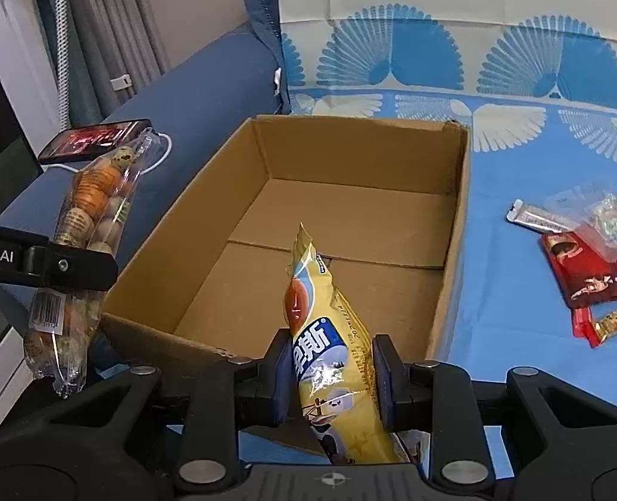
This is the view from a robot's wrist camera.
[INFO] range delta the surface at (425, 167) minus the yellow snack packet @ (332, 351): 40.0 cm
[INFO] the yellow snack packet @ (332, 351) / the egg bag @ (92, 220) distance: 14.7 cm
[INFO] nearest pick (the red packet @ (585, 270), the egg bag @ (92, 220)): the egg bag
